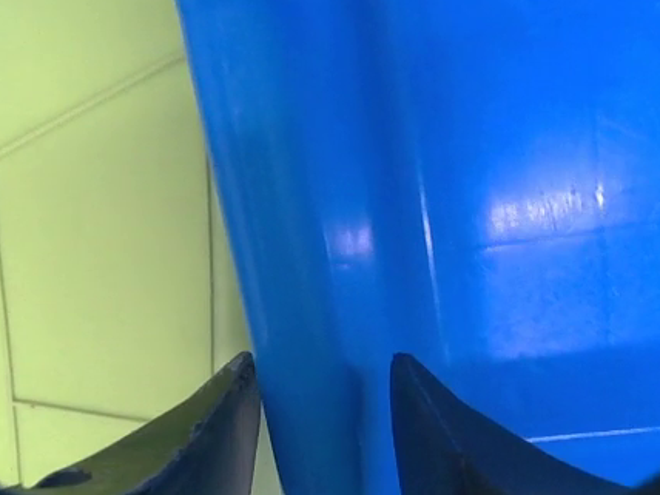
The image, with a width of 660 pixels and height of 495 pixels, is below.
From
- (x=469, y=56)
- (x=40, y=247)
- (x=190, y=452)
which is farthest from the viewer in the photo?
(x=40, y=247)

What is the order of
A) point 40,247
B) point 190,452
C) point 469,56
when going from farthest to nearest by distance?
1. point 40,247
2. point 469,56
3. point 190,452

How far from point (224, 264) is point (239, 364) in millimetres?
48

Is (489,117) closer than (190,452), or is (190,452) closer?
(190,452)

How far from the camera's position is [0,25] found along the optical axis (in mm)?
163

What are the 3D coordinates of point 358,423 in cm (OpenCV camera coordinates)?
(0.6, 4.0, 13.2)

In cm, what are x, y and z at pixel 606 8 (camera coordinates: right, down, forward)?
(6.7, -5.8, 14.9)

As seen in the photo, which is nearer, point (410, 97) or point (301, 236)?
point (301, 236)

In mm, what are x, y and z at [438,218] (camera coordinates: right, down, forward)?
(29, -8, 162)

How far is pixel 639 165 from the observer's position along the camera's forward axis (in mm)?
157

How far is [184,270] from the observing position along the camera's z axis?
17.2cm

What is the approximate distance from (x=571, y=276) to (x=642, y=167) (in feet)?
0.109

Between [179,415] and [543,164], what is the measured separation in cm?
11.2

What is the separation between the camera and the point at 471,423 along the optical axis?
0.095 m

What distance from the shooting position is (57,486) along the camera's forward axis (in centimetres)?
6.8

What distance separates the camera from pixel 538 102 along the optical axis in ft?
0.508

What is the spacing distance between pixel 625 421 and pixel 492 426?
3.99 inches

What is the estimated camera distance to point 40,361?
181 mm

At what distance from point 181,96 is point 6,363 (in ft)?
0.313

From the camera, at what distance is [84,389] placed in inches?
7.25

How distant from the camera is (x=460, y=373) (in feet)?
0.571

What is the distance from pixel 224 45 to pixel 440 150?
6.6 centimetres
